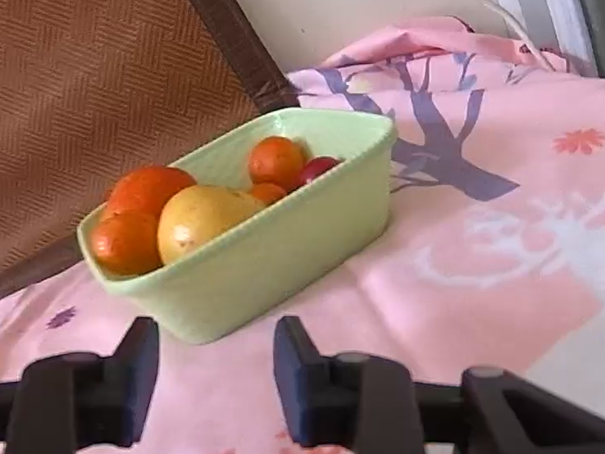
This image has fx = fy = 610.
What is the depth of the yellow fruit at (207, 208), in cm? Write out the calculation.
True span ≈ 4.8 cm
Edges: (157, 238), (238, 190)
Apparent span = √((238 − 157)² + (238 − 190)²) = 94 px
Depth = focal length × true span ÷ apparent span = 610 × 4.8 ÷ 94 = 31.1 cm
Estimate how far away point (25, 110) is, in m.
0.567
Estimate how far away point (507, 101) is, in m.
0.378
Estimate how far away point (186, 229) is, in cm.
30.0
